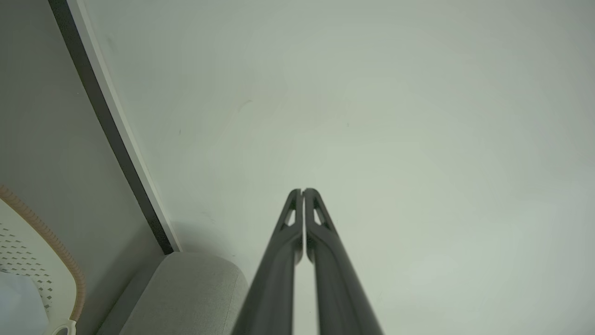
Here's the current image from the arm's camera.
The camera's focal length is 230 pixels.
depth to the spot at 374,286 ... 0.917 m.
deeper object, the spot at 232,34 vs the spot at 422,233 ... The spot at 422,233.
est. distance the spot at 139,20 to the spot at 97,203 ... 0.435 m.
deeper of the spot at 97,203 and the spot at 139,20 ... The spot at 97,203.
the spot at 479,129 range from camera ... 0.542 m.
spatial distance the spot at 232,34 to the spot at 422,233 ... 0.780 m.
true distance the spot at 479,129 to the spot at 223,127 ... 0.629 m.
